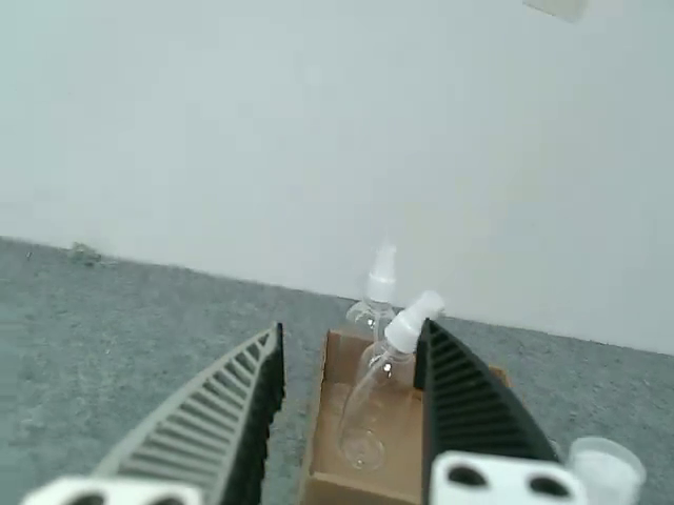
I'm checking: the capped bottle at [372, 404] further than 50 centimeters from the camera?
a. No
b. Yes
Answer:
a
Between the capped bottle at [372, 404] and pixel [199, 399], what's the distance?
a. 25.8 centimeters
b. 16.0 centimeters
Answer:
a
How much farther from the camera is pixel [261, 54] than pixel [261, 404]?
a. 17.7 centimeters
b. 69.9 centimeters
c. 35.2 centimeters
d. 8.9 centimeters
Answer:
c
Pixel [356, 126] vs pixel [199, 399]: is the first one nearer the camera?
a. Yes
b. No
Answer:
b
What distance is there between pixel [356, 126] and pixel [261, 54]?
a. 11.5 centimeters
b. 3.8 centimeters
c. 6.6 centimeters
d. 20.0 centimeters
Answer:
a
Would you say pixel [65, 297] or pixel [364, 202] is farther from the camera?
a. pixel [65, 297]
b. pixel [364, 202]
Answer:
b
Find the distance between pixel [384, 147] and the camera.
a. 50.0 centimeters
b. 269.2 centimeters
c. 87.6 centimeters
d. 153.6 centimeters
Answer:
a
